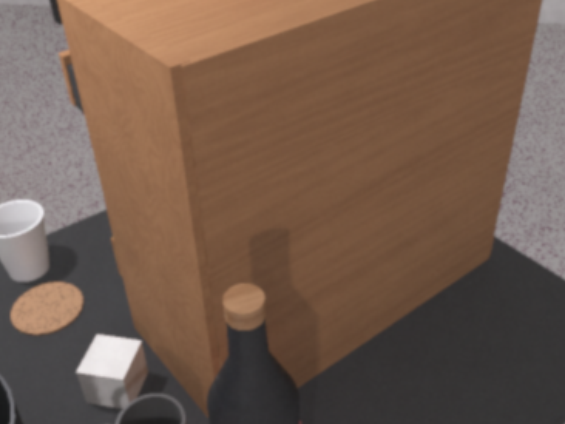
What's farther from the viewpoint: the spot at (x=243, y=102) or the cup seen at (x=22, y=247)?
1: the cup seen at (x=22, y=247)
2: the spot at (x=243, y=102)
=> 1
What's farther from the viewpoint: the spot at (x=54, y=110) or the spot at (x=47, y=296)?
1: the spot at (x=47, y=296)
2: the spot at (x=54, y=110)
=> 2
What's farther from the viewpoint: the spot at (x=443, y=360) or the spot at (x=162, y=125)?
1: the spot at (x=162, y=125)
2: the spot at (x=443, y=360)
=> 2
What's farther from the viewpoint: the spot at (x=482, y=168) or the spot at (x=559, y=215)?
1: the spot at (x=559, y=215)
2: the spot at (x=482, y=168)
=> 1
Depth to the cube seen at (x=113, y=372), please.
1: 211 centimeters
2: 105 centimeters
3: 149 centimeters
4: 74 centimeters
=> 4
